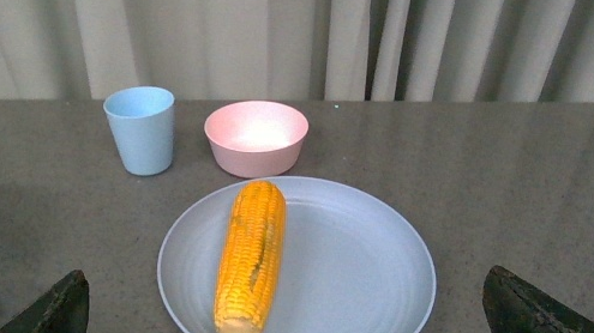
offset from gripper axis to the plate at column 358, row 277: 3.5 inches to the right, then 8.3 inches down
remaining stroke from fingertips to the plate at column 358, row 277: 9.3 inches
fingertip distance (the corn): 10.4 inches
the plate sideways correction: 3.5 inches to the right
